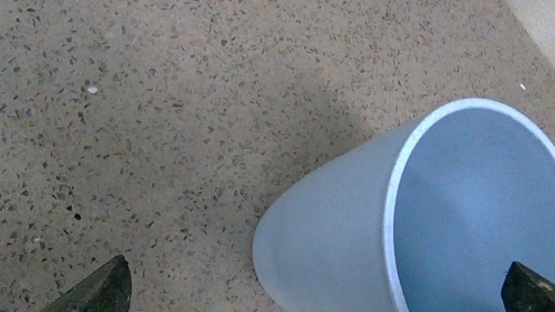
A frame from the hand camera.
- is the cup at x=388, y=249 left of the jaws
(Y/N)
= N
